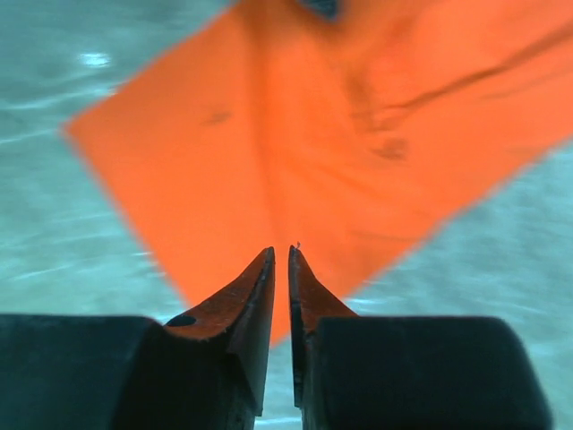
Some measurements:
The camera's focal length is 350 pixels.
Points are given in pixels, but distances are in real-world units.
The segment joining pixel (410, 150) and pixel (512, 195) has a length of 3 inches.
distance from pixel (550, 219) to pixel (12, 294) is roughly 17 inches
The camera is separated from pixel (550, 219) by 11 inches.
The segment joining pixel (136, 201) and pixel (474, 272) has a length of 11 inches.
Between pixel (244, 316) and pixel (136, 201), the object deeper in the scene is pixel (136, 201).
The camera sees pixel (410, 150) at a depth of 10 inches.
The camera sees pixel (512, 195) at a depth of 10 inches.
